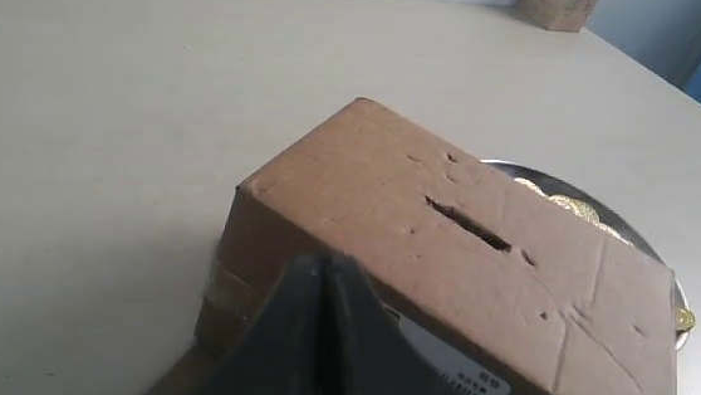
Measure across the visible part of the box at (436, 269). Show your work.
Physical size ≈ 20.0 cm
Edges: (237, 189), (674, 365)
Size in the image = √((674 - 237)² + (365 - 189)²) = 471 px
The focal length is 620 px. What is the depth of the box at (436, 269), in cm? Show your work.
Depth = focal length · physical size / size in the image = 620 · 20.0 / 471 = 26.3 cm
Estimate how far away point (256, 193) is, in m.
0.268
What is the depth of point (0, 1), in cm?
54.7
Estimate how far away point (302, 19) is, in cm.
72.7
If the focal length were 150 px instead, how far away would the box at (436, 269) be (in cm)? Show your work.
Depth = focal length · physical size / size in the image = 150 · 20.0 / 471 = 6.4 cm
